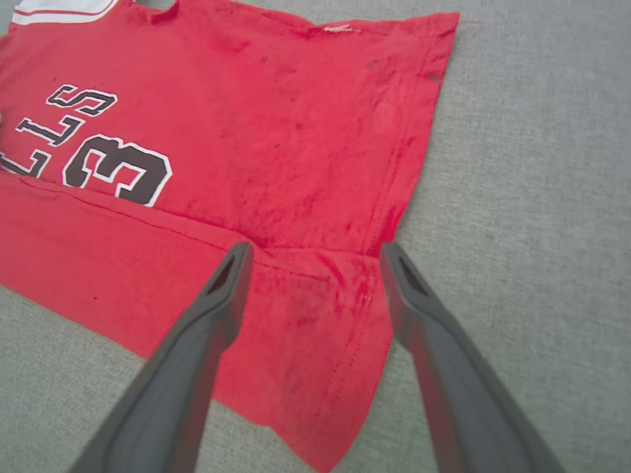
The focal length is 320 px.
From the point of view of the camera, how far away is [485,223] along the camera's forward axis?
0.159m

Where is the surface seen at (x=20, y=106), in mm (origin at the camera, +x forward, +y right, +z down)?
(254, -246, -108)

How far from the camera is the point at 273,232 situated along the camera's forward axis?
0.171 meters

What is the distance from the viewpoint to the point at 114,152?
0.687ft

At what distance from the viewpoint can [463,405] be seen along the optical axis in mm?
62

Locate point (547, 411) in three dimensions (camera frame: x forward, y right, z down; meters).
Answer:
(0.129, 0.095, 0.071)

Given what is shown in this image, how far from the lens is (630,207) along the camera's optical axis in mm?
152

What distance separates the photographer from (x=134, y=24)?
26.8cm

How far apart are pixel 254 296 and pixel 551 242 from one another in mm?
144

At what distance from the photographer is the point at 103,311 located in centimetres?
17.4

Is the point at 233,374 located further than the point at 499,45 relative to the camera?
No

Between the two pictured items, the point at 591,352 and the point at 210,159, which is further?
the point at 210,159

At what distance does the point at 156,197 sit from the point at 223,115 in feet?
0.220

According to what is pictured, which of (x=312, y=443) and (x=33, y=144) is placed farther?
(x=33, y=144)

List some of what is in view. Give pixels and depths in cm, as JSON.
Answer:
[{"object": "garment", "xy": [255, 132], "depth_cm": 19.6}]

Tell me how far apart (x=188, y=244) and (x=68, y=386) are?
0.324ft

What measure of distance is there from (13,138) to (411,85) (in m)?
0.298

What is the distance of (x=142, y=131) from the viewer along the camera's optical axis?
21.4 centimetres
